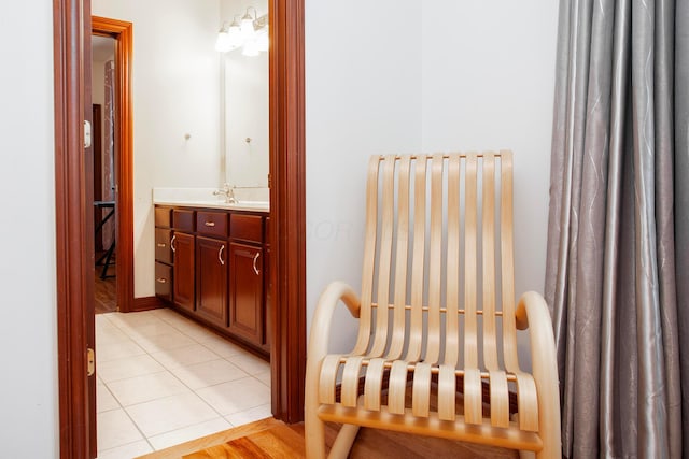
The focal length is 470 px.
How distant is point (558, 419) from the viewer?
1066mm

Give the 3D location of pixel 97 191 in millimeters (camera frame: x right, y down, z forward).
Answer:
(-3345, -510, 6422)

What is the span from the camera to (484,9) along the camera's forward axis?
1981mm

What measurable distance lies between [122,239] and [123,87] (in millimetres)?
1118

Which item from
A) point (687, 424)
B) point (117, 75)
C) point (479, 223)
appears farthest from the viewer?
point (117, 75)

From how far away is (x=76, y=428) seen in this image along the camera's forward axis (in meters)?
1.36

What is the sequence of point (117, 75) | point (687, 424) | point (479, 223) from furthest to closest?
point (117, 75)
point (479, 223)
point (687, 424)

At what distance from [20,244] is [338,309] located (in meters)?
1.12

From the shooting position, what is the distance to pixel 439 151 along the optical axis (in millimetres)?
2172

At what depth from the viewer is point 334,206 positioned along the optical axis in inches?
75.4

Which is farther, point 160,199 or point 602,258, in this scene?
point 160,199

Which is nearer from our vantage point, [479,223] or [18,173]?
[18,173]

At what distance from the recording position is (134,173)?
3549mm

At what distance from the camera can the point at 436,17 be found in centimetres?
218

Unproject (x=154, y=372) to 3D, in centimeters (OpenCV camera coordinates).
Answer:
(-93, 70, 232)

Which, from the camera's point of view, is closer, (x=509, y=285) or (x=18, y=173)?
(x=18, y=173)

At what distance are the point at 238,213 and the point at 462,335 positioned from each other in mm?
1304

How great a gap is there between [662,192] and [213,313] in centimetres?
236

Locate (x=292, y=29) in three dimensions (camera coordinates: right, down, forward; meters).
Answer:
(-0.19, -0.74, 1.75)

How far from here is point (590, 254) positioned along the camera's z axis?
141 centimetres

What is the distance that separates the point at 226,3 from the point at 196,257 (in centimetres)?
208

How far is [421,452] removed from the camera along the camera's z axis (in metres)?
1.59

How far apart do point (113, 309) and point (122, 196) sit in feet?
2.84
